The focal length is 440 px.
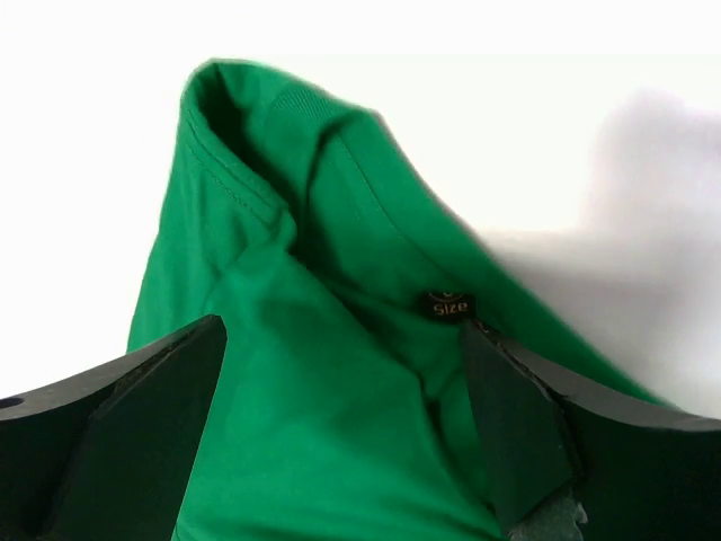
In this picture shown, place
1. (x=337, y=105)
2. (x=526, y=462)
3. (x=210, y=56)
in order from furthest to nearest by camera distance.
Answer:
(x=210, y=56) > (x=337, y=105) > (x=526, y=462)

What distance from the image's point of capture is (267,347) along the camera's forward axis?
16.8 centimetres

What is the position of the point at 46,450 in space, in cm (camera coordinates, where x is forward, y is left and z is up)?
(6.5, 4.7, -2.6)

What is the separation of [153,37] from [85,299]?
0.16 metres

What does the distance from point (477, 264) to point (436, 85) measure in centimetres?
5.6

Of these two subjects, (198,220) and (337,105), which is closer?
(337,105)

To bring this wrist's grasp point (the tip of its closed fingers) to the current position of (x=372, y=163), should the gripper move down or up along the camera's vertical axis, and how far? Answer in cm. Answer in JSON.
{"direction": "up", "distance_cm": 5.4}

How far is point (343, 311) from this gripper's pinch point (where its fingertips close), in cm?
1.1

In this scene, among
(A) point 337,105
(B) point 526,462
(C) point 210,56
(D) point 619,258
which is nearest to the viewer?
(B) point 526,462

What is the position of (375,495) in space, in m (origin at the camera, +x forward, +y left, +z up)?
(0.170, -0.006, -0.084)

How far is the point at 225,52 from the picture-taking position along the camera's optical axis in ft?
0.53

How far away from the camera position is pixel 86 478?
0.244ft

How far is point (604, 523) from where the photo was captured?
6.8 cm

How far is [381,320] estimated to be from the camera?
157mm

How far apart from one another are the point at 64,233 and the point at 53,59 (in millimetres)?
92

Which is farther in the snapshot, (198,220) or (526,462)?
(198,220)

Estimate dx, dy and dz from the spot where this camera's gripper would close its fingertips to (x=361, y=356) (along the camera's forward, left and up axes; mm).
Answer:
(11, -6, -12)

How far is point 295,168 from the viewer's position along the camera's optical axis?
15.4cm

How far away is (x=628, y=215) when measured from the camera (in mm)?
119

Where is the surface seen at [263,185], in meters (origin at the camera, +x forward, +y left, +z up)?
(0.153, 0.034, 0.032)

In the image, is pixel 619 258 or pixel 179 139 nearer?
pixel 619 258

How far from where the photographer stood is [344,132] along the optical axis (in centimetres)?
14.7

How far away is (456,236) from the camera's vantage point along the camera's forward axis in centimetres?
14.0

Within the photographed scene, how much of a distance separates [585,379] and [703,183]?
0.06m

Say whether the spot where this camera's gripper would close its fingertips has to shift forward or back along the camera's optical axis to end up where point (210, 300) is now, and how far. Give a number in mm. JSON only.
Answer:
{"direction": "forward", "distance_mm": 25}

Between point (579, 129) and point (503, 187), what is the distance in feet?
0.08

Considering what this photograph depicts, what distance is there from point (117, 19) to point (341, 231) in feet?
0.43
